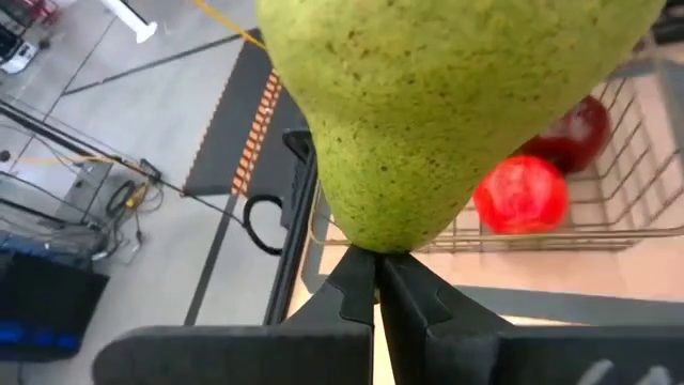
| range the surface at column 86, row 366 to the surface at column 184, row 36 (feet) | 9 |
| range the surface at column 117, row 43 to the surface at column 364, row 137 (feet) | 17 |
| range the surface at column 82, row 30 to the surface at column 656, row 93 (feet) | 20 |
